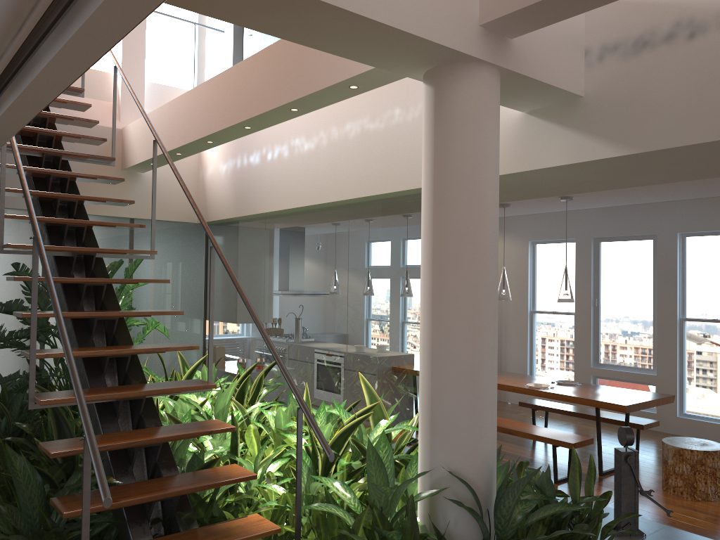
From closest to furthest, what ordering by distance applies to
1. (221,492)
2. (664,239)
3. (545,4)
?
(545,4)
(221,492)
(664,239)

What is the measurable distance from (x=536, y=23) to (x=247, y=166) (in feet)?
11.4

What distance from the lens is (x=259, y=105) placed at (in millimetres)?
3836

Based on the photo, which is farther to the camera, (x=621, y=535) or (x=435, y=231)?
(x=621, y=535)

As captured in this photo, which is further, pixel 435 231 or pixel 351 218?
pixel 351 218

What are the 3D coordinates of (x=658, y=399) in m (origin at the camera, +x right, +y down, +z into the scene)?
(2.64, 1.14, 5.51)

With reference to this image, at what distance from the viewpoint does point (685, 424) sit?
712cm

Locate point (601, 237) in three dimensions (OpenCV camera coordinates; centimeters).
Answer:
(310, -42, 800)

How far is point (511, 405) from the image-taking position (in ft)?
29.0

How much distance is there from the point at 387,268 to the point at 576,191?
131cm

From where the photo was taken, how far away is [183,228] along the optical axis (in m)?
6.29

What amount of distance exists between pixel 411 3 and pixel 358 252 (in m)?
2.41

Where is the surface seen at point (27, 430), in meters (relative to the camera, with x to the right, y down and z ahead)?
(-1.94, 0.94, 3.64)

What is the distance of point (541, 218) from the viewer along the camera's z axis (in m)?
8.70

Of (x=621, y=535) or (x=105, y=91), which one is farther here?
(x=105, y=91)

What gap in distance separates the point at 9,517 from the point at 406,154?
2.79 m

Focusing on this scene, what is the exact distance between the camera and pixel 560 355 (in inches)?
334

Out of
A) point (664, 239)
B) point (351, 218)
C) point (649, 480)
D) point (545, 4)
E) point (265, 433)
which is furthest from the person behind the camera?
point (664, 239)

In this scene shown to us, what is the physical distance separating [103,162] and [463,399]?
10.1ft

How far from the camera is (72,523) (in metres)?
2.65

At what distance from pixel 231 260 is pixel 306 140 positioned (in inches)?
67.8

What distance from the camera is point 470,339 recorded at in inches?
98.1

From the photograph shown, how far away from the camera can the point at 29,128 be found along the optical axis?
13.4ft
